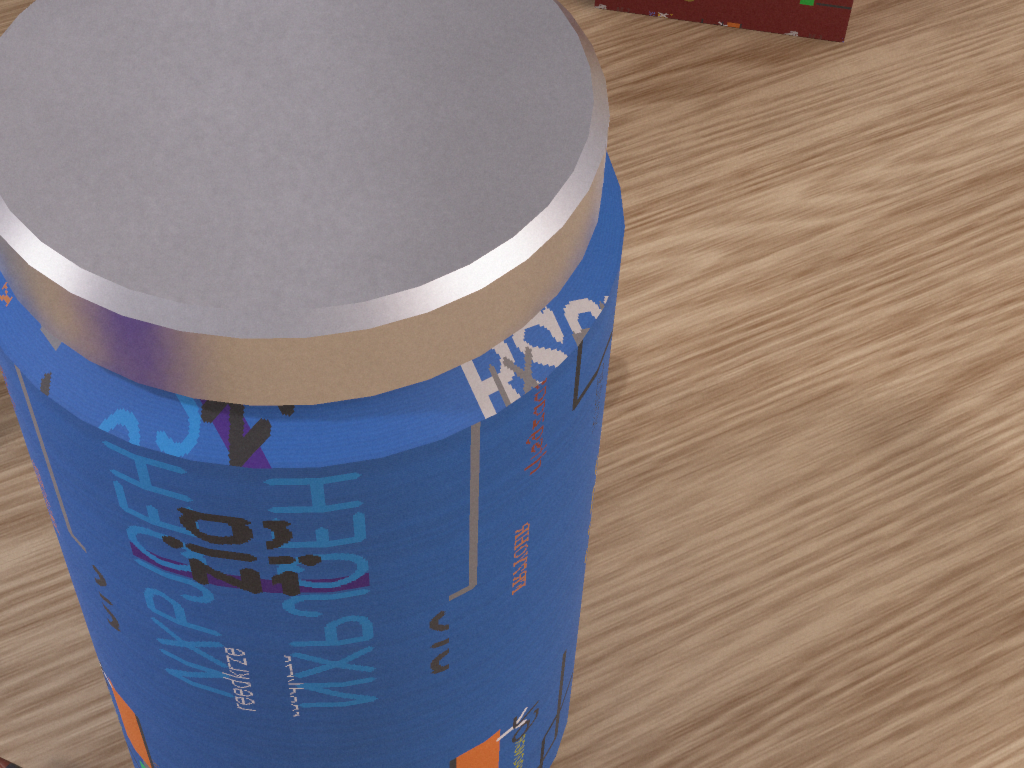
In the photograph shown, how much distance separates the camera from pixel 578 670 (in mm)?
303

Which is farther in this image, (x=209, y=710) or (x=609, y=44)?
(x=609, y=44)

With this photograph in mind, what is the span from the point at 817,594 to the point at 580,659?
0.049 meters

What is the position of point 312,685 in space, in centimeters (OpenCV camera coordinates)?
(-2.7, 4.0, 21.5)

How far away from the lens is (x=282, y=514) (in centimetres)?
18.4

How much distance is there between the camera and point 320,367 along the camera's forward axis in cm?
17.0

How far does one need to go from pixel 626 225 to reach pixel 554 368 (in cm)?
19.6

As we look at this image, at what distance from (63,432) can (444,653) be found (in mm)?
61

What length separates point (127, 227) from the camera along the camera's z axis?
6.79 inches

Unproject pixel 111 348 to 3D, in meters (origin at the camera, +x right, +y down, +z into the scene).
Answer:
(-0.043, -0.004, 0.173)

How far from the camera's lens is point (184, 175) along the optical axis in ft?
0.583

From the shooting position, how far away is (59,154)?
17.9 cm

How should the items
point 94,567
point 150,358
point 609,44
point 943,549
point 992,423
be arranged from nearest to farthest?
point 150,358 → point 94,567 → point 943,549 → point 992,423 → point 609,44

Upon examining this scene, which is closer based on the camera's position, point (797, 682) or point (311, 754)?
point (311, 754)

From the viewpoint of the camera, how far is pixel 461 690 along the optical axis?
0.748 ft

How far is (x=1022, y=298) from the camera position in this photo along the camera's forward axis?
1.205ft

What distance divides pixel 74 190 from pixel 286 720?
84mm
